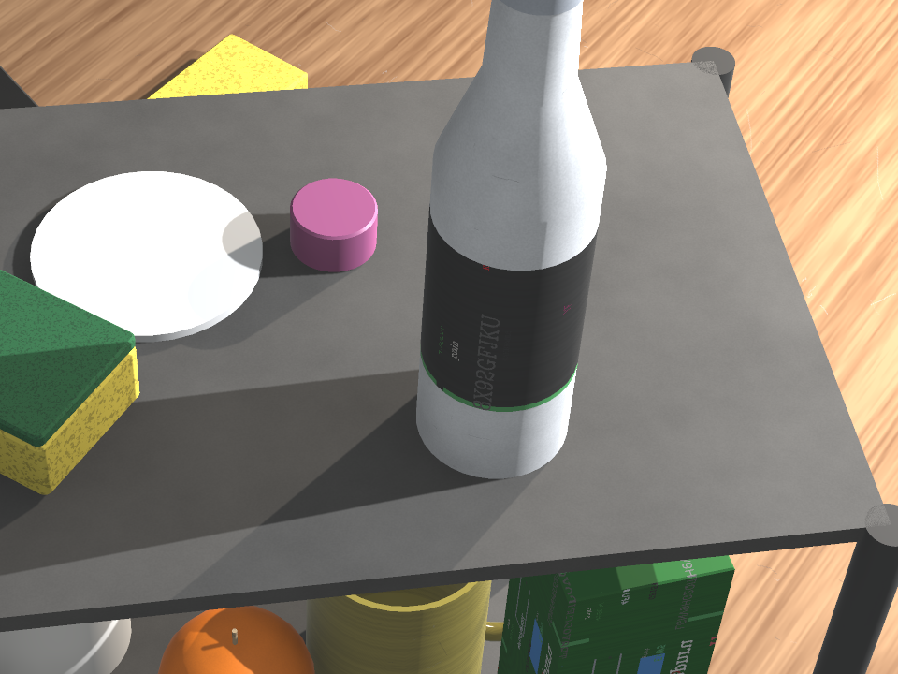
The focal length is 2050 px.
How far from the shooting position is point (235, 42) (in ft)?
4.53

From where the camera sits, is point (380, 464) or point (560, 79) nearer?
point (560, 79)

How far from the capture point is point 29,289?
0.79 metres

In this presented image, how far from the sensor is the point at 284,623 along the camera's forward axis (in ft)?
3.34

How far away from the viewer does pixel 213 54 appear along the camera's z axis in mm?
1371

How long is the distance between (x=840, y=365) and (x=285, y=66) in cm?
41.6

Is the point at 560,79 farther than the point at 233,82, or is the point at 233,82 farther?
the point at 233,82

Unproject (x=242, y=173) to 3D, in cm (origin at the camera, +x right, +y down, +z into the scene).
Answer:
(-9.0, -7.1, 89.5)

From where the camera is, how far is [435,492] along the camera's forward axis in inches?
30.83

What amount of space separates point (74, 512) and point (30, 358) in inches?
2.36

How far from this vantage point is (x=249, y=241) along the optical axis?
2.829 feet

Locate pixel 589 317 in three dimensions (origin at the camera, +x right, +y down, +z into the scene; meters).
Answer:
(0.058, -0.008, 0.849)

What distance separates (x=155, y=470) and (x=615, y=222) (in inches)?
9.22

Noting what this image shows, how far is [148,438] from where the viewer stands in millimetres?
793

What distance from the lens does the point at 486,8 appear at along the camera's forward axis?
4.793 ft

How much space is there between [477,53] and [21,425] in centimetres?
73.7

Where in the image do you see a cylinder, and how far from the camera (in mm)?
(333,225), 847 mm

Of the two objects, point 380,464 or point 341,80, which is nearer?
point 380,464
